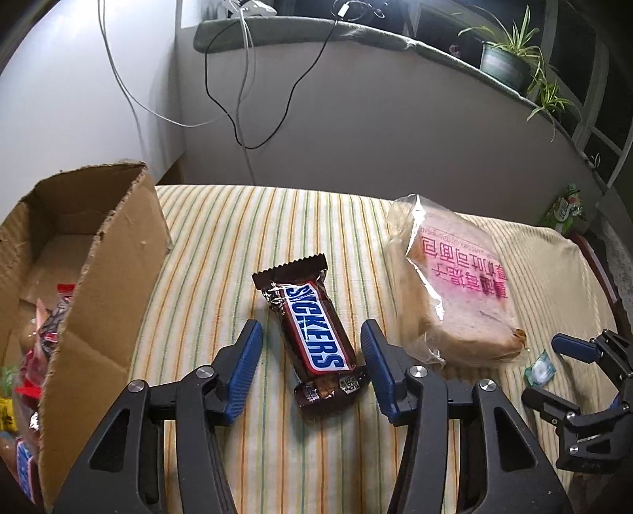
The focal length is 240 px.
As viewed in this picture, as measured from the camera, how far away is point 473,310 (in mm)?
111

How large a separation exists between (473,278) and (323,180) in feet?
1.596

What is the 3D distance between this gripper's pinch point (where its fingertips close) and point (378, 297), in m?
0.047

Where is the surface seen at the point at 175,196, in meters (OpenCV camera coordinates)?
(-0.120, -0.059, 0.186)

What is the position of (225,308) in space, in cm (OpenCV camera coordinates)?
(-4.9, 2.5, 13.0)

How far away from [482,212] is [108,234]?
0.814 metres

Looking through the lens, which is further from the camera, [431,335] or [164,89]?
[164,89]

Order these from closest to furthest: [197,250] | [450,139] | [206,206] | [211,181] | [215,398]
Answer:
[215,398] → [197,250] → [206,206] → [450,139] → [211,181]

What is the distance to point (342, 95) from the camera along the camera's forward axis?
0.399 m

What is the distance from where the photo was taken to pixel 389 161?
20.04 inches

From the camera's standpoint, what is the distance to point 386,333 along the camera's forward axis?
13.2 centimetres

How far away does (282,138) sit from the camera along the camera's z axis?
477 millimetres

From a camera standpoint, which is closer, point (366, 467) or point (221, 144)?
point (366, 467)

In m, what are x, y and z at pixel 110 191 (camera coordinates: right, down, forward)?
(-0.138, -0.050, 0.120)

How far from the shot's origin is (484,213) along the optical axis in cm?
60.1

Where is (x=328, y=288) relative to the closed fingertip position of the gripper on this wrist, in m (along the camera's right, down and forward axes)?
(0.010, -0.020, 0.017)

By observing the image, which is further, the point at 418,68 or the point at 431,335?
the point at 418,68

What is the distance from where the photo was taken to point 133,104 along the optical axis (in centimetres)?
25.7

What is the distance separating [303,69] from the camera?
357mm

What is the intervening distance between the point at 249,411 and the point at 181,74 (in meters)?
0.577

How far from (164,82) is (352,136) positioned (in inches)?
16.49

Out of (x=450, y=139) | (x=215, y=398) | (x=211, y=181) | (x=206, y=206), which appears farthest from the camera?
(x=211, y=181)

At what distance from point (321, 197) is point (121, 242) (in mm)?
157

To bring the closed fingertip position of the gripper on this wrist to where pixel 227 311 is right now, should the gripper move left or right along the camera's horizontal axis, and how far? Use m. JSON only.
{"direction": "left", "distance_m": 0.047}

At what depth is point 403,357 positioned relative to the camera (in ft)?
0.281

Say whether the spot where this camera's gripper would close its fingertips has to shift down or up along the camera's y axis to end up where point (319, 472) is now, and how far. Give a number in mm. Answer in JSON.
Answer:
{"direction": "down", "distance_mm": 62}

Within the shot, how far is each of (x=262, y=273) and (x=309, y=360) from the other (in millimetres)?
54
